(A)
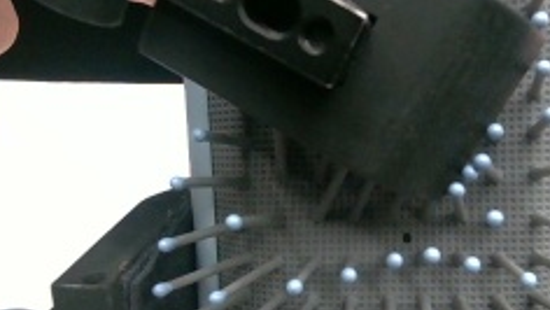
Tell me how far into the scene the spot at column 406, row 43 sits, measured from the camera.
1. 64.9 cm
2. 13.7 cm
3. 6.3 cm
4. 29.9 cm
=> 3.
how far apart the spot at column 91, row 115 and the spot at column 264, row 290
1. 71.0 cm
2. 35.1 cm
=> 2.
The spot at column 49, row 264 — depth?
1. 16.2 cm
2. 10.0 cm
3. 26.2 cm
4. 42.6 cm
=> 3.
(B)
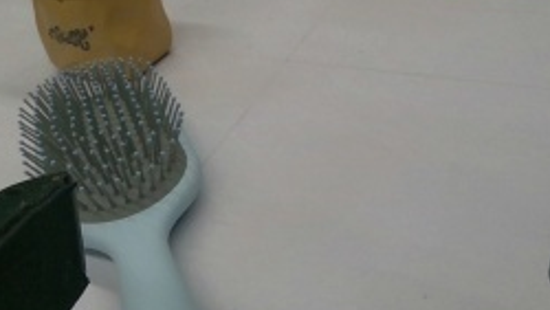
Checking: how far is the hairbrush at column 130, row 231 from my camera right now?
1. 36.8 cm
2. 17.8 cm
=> 2.
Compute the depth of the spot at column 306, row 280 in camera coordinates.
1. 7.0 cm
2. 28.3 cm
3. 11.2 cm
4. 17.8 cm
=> 4.
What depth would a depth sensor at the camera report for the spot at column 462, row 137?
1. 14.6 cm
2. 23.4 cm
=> 2.
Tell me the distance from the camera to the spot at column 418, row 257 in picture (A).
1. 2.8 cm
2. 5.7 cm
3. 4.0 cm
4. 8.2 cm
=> 4.
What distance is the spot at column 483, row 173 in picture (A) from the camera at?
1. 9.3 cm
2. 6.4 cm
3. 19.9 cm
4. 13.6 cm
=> 1.
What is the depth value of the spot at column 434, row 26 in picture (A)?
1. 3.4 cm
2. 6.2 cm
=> 2.
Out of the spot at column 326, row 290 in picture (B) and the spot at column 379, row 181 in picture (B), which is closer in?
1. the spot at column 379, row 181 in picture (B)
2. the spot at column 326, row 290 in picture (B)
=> 2.
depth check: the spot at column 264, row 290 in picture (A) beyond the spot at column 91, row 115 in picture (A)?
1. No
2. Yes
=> 1.
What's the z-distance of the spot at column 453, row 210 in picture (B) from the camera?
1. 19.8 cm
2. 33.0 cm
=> 1.
